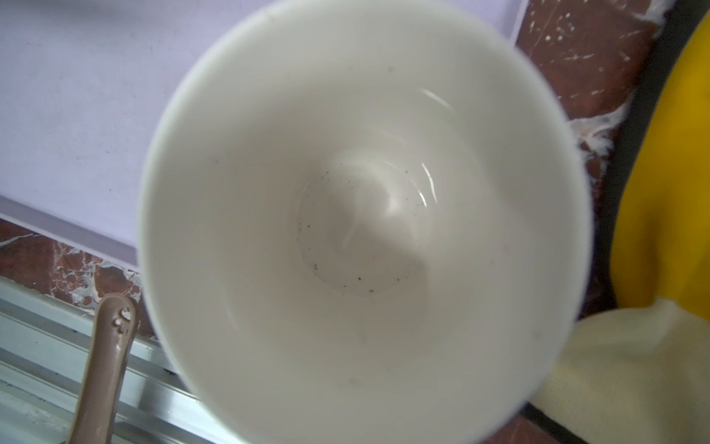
- viewer distance to the surface at x=585, y=307 (m): 0.13
- range to the surface at x=75, y=360 (m): 0.16
- range the surface at x=88, y=227 to the surface at x=75, y=360 (m): 0.08
- camera proximity the surface at x=558, y=26 vs the surface at x=88, y=227: surface at x=558, y=26
